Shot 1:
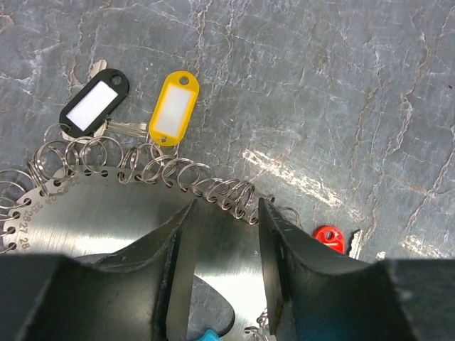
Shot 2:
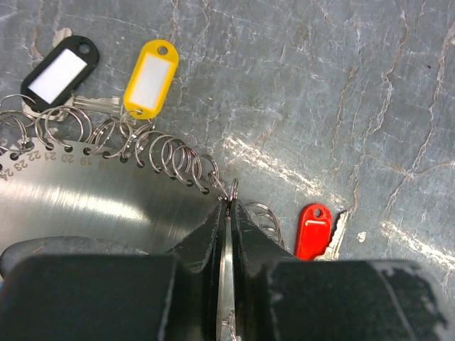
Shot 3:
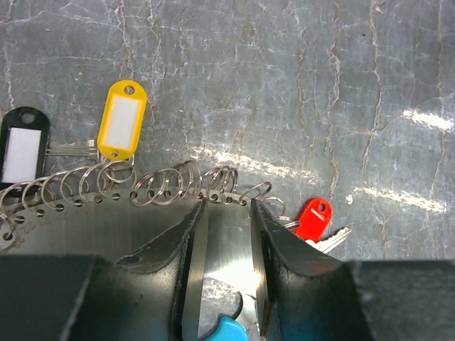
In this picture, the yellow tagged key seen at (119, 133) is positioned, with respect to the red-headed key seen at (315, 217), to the left.
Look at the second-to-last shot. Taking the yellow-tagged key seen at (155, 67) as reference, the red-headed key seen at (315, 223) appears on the right side in the photo.
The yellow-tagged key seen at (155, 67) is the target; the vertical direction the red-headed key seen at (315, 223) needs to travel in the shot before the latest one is up.
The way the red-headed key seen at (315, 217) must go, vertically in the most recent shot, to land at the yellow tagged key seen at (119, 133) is up.
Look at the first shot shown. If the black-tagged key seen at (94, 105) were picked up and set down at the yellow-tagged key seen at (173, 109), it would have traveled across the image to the right.
